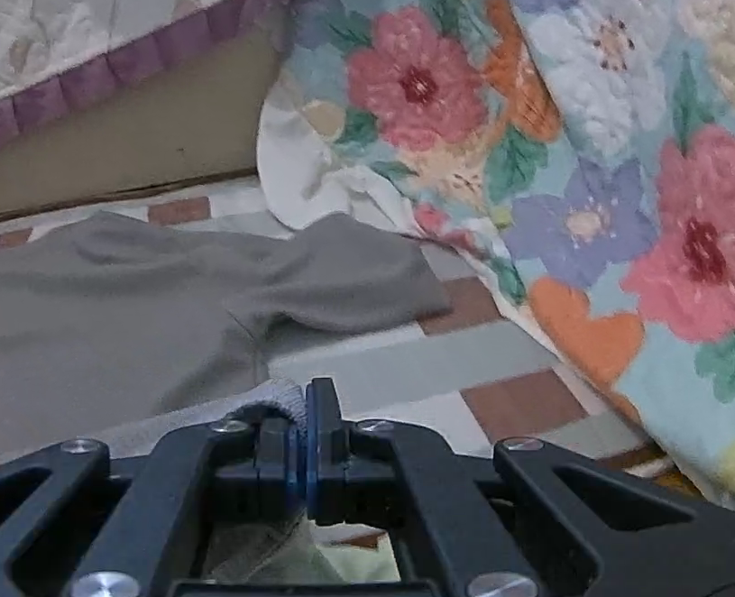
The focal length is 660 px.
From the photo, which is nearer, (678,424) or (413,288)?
(678,424)

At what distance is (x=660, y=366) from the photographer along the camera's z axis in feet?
1.239

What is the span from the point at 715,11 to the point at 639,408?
0.243 m

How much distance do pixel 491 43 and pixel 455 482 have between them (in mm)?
697

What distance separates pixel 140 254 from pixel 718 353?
478 mm

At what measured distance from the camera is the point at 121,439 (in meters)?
0.388

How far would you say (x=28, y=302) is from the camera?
0.540 meters

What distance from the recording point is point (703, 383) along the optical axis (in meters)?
0.350

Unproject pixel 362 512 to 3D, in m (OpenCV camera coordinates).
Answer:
(0.000, 0.032, 0.096)

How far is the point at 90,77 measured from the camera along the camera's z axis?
0.664m

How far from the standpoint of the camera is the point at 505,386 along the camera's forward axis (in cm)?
44.0

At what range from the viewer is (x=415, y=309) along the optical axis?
50.9 centimetres

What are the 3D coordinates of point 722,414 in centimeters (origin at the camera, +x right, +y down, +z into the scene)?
(19.7, 6.7, 32.9)

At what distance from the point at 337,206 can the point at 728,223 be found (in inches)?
15.20

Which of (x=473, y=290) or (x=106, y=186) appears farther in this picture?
(x=106, y=186)

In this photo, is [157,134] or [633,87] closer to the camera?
[633,87]

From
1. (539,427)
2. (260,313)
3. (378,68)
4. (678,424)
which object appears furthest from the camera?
(378,68)

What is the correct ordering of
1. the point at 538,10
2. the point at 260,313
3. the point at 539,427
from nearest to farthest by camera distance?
the point at 539,427, the point at 260,313, the point at 538,10

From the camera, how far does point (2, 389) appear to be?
43.8 centimetres

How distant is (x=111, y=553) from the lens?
2.39 inches

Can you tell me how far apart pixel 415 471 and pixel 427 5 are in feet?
2.276

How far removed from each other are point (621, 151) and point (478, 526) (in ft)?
1.700

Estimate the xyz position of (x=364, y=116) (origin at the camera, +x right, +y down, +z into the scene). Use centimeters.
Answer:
(-0.1, -20.6, 74.3)
